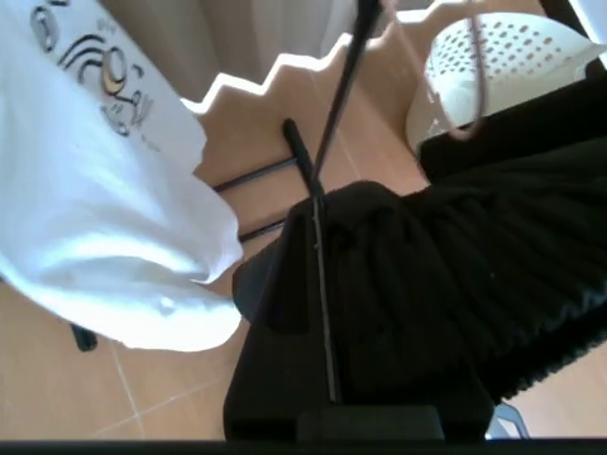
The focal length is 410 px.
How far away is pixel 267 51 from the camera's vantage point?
3.690 ft

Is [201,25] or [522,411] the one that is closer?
[201,25]

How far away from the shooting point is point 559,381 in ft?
3.838

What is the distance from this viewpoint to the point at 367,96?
1.277 m

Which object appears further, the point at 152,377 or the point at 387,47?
the point at 387,47

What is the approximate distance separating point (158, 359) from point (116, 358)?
0.110m

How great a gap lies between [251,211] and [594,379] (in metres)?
1.093

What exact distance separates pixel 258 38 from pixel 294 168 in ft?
1.189

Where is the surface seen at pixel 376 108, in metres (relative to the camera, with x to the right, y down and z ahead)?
(0.222, -0.368, 1.272)

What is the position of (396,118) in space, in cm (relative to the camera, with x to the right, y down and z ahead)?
(28.3, -33.7, 127.0)

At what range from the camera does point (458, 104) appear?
1266 millimetres

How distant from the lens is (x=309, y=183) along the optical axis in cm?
119.2

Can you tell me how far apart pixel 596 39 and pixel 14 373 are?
191.4 cm

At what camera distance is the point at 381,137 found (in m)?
1.255

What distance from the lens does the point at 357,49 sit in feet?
1.724

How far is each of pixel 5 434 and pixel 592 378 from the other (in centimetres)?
159.9

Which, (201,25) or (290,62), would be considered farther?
(290,62)

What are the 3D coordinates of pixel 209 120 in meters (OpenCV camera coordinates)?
(-0.281, -0.319, 1.226)

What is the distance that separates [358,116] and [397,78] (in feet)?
0.602

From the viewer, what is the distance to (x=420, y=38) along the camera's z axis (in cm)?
133.5

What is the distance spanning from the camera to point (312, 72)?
4.178ft
